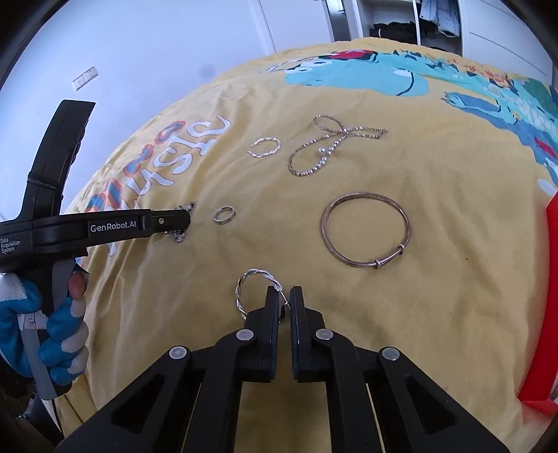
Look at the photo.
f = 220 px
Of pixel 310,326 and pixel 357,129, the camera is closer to pixel 310,326.
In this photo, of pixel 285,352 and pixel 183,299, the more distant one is pixel 183,299.
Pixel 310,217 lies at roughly 0.166 m from the camera.
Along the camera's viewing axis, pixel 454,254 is 0.116 m out.
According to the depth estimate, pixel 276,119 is 0.273 m from the camera.
